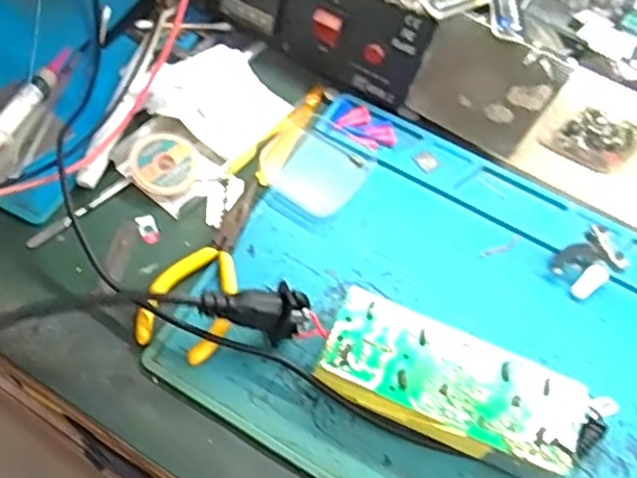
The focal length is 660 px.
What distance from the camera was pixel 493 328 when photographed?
0.413m

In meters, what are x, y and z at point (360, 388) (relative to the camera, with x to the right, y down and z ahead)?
(0.021, 0.080, 0.351)

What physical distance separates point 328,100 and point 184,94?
0.103m

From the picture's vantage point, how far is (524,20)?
41.7 cm

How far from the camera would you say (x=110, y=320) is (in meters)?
0.367

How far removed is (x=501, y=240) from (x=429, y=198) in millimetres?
52

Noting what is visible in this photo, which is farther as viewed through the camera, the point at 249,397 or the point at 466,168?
the point at 466,168

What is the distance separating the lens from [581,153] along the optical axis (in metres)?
0.498

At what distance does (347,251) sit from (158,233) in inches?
4.67

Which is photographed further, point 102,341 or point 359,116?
point 359,116

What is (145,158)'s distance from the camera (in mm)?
418

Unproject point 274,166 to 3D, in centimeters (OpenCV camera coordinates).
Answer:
(-3.2, -4.8, 44.9)

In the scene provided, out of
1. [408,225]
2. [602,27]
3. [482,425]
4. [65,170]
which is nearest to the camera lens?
[482,425]

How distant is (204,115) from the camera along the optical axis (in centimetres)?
44.3

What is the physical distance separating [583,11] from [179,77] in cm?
33.0

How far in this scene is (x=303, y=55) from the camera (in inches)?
19.23

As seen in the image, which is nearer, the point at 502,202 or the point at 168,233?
the point at 168,233

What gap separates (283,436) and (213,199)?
0.161m

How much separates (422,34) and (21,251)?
0.278 metres

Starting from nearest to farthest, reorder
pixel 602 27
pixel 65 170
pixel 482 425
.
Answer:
1. pixel 482 425
2. pixel 65 170
3. pixel 602 27

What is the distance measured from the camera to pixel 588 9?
22.90 inches

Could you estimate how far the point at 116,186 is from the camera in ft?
1.364

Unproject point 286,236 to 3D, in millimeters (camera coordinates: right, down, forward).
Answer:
(-22, -1, 422)
